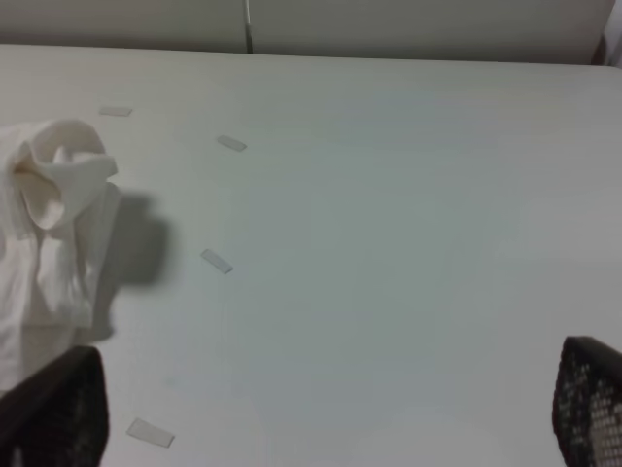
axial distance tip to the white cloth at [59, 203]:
222 mm
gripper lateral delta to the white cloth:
147 mm left
